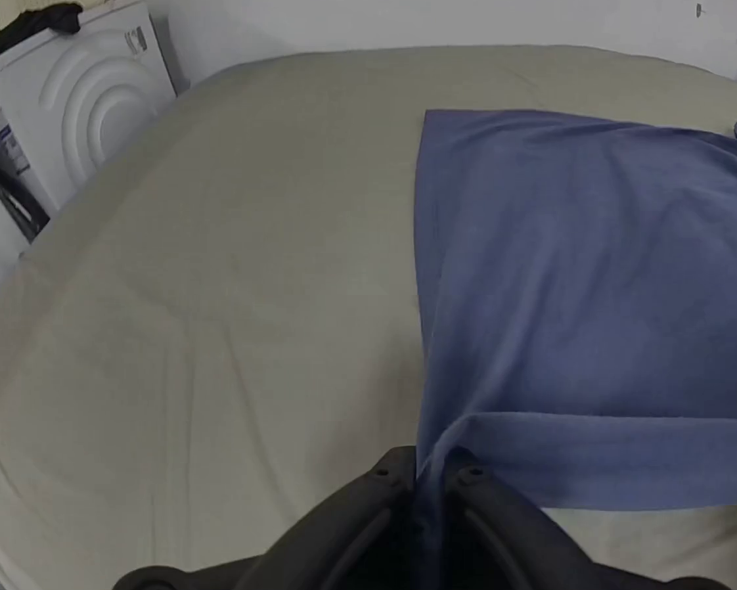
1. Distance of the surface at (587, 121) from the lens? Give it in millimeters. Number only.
358
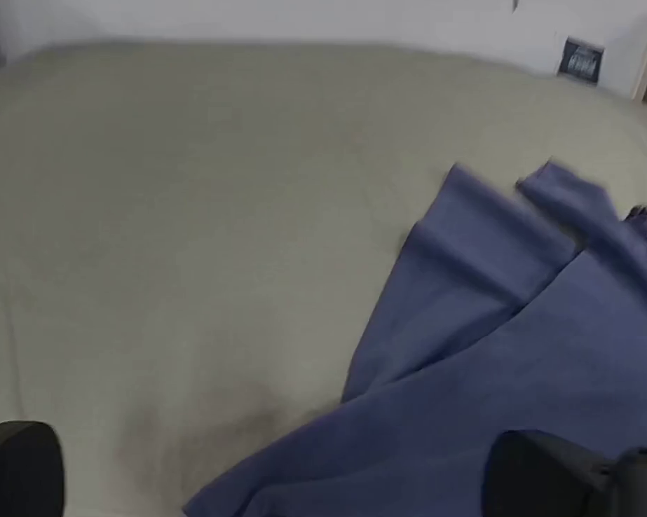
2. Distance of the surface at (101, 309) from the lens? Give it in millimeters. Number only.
273
